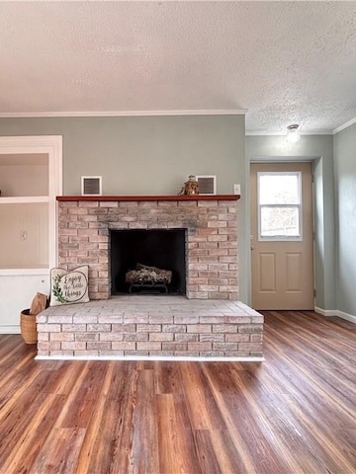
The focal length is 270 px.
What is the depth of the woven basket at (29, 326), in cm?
247.1
